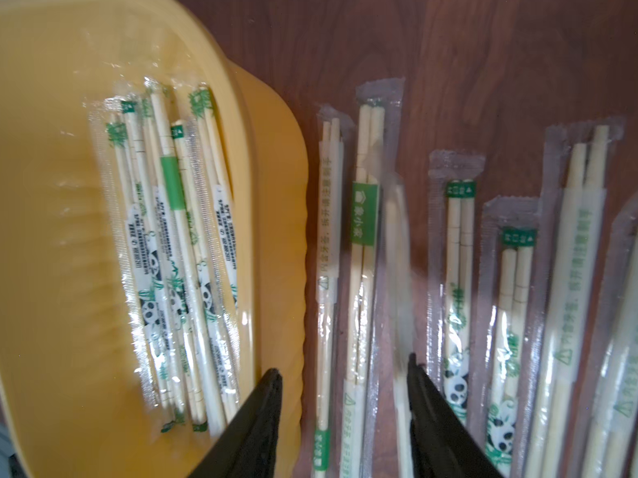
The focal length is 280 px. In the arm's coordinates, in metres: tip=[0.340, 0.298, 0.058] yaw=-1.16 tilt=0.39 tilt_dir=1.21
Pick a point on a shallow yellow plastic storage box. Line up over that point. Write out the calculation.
Shallow yellow plastic storage box: at (51, 42)
Where the gripper would land: (376, 324)
Error right in the picture ~ -0.135 m
Error up in the picture ~ 0.118 m
Picture right, in the arm's axes = (cos(yaw), sin(yaw)) = (cos(-1.16), sin(-1.16)) = (0.399, -0.917)
Picture up, in the arm's axes = (-sin(yaw), cos(yaw)) = (0.917, 0.399)
Move = error right * picture right + error up * picture up = -0.135 * (0.399, -0.917) + 0.118 * (0.917, 0.399) = (0.054, 0.171) m
Target = tip + move = (0.340, 0.298) + (0.054, 0.171) = (0.394, 0.469) m
Length of the move = sqrt(0.054**2 + 0.171**2) = 0.179 m
Lined up to begin with (within 0.02 m)? 0.179 >= 0.02, so no
